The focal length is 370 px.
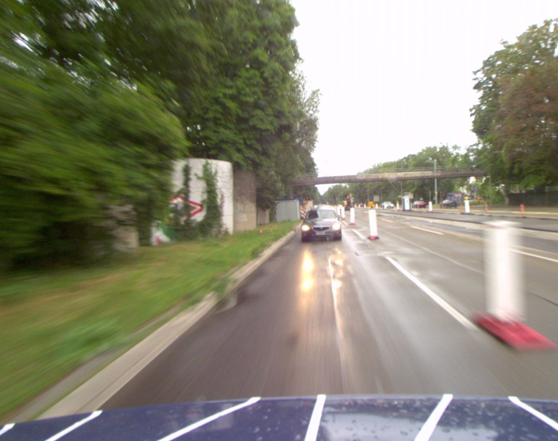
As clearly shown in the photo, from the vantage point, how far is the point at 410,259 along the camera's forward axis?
32.8 feet

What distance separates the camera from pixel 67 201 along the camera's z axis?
751 cm

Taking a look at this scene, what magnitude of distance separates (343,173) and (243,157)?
1319 inches

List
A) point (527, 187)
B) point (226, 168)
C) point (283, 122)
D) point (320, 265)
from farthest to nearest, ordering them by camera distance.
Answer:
1. point (527, 187)
2. point (283, 122)
3. point (226, 168)
4. point (320, 265)

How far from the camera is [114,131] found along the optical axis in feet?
31.2

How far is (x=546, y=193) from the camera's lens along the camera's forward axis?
41.8 metres

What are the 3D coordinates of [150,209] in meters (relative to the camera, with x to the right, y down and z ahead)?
(-2.91, -0.27, 9.20)

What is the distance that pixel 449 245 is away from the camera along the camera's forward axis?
12545 millimetres

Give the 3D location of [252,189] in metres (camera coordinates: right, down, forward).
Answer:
(-1.59, -2.18, 25.93)

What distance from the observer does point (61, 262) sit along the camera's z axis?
9.86m

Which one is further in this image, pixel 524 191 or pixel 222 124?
pixel 524 191

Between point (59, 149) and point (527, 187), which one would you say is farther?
point (527, 187)

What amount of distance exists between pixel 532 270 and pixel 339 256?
17.9 ft

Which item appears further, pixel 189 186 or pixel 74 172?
pixel 189 186

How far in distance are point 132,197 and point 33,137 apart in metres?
2.04

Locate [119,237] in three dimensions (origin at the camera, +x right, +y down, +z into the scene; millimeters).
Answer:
(-4359, 464, 11152)

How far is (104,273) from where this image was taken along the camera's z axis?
992cm

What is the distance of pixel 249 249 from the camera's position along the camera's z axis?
1324 cm

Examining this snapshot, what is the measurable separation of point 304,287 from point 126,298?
323cm

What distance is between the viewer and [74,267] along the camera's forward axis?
10554mm

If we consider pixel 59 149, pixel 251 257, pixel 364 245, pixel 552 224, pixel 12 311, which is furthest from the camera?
pixel 552 224

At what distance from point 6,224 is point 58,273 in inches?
119

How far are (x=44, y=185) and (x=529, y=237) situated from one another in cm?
1529
